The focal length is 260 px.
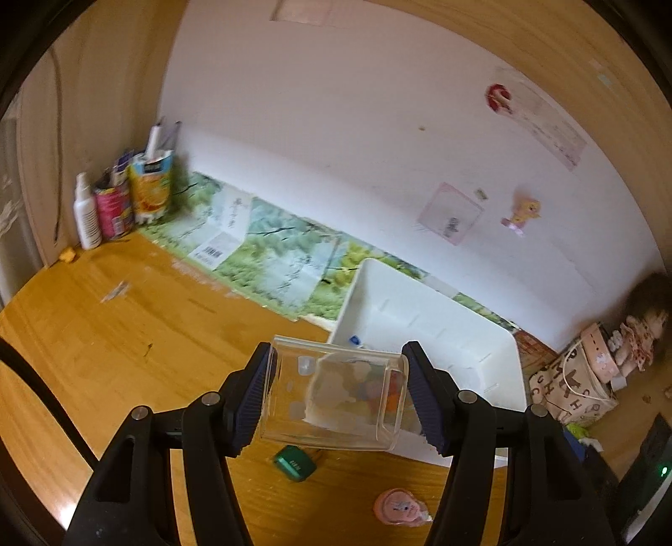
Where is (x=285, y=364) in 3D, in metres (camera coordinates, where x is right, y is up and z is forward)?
(-0.023, -0.038, 0.112)

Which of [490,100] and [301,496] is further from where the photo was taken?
[490,100]

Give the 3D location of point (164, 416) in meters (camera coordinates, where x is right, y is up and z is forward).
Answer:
(-0.057, -0.045, 0.062)

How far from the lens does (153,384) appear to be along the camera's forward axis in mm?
222

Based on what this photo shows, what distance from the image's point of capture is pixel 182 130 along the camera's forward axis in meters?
0.345

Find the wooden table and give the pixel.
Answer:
(105, 336)

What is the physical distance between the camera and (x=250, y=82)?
280 millimetres

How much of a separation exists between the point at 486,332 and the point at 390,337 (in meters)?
0.179

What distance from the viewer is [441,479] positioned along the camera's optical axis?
24.9 cm

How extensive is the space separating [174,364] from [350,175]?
334 mm

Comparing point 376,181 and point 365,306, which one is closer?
point 376,181

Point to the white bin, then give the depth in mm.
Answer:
[424, 303], 403 mm

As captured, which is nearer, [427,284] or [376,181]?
[376,181]

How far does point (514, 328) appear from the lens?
0.386 metres

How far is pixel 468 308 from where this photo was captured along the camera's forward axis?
386 millimetres

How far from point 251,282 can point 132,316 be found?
0.193 metres

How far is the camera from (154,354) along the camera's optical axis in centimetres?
24.7

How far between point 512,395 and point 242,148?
57.4 cm

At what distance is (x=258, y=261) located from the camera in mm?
427

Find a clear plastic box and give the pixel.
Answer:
(331, 402)
